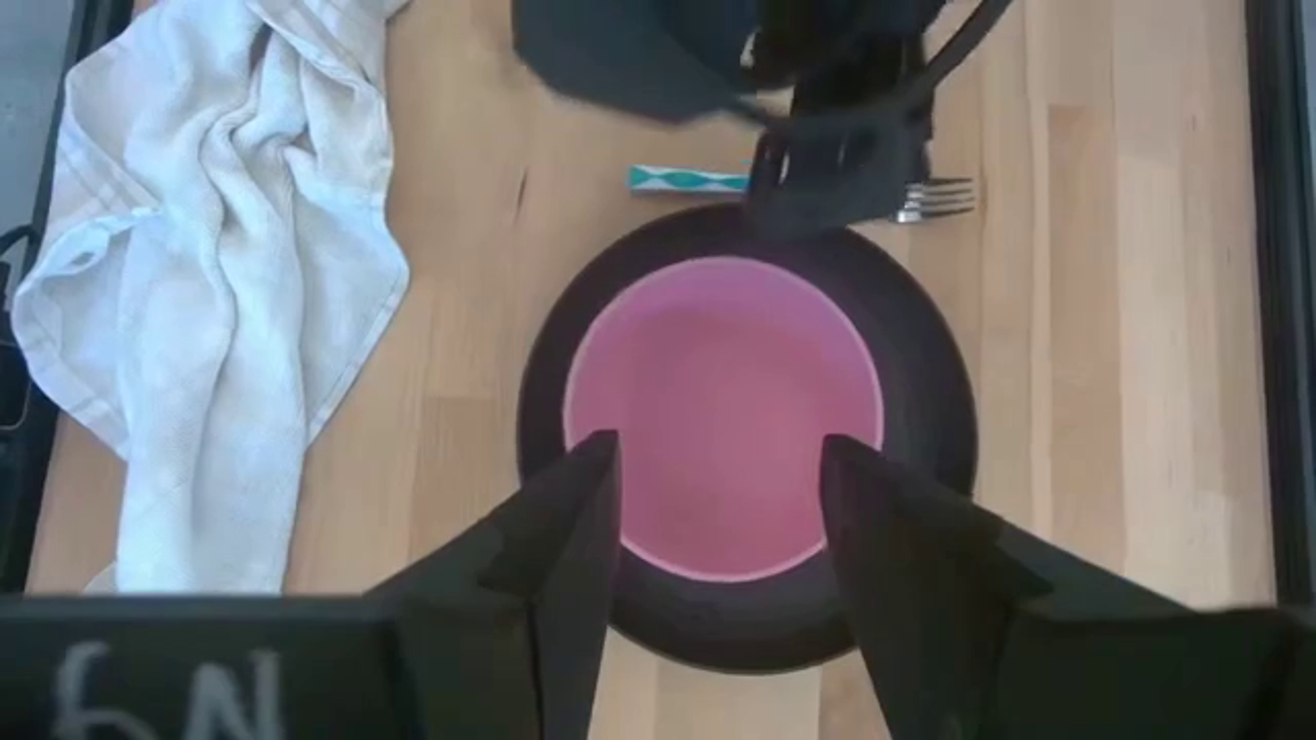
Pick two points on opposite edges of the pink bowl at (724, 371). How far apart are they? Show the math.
Physical size ≈ 15.0 cm
Opposite edges: (651, 276), (806, 557)
Size in pixels = sqrt((806 - 651)^2 + (557 - 276)^2) = 321 px
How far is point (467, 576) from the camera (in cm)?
6.3
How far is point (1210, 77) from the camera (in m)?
0.45
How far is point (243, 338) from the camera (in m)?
0.35
